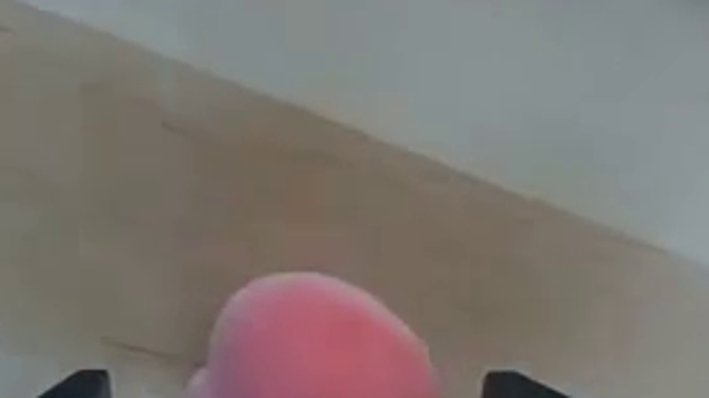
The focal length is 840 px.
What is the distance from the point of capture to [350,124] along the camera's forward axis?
0.380 feet

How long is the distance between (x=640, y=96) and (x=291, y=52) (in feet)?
0.16

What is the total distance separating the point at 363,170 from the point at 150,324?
3.7 cm

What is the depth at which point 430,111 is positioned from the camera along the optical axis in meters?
0.12

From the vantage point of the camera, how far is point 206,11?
0.11 metres

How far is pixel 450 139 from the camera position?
119mm

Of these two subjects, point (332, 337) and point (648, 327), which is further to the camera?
point (648, 327)

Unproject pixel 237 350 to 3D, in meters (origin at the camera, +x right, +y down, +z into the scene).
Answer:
(-0.015, 0.019, 0.103)

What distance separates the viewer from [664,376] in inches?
5.11

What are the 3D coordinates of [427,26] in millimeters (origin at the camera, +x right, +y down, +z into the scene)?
(9, -23, 116)

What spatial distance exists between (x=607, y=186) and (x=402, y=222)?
30 millimetres

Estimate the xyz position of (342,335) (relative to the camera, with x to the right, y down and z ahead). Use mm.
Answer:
(-2, 17, 104)

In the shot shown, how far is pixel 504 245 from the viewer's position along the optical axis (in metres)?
0.12

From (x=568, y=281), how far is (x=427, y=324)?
0.02m

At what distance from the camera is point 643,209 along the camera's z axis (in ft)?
0.41

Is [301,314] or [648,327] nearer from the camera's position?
[301,314]

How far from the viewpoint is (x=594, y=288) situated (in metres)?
0.13

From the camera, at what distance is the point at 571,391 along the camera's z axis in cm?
12.7

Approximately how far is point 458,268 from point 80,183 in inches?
2.13
